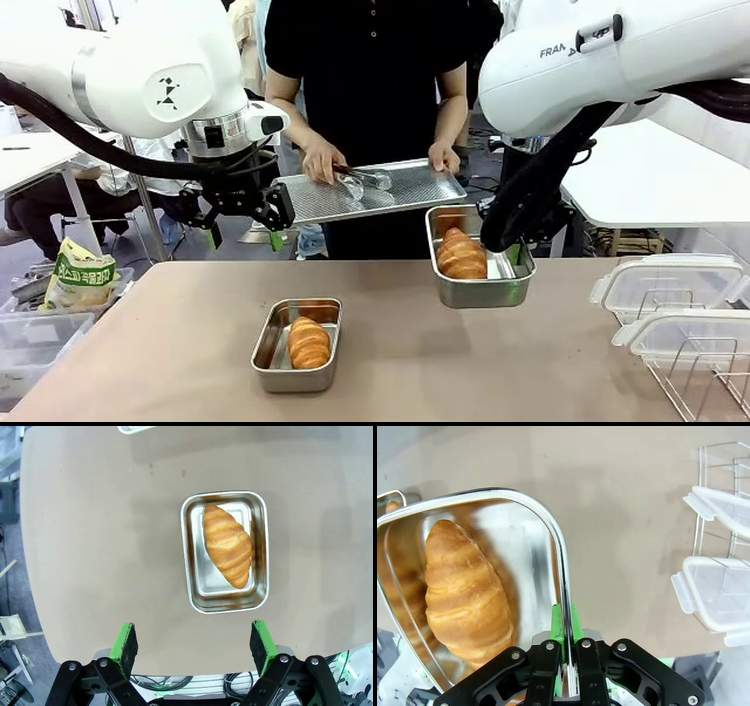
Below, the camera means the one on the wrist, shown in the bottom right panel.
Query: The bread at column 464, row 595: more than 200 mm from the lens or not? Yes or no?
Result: No.
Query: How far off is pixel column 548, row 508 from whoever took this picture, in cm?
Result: Approx. 32.3 cm.
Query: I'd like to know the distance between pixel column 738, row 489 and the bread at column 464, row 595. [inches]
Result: Approx. 18.0 in.
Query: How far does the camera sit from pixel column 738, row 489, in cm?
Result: Approx. 28.0 cm.
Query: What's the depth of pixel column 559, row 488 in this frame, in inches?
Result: Approx. 12.2 in.
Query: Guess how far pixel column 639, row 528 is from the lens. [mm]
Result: Approx. 326 mm.
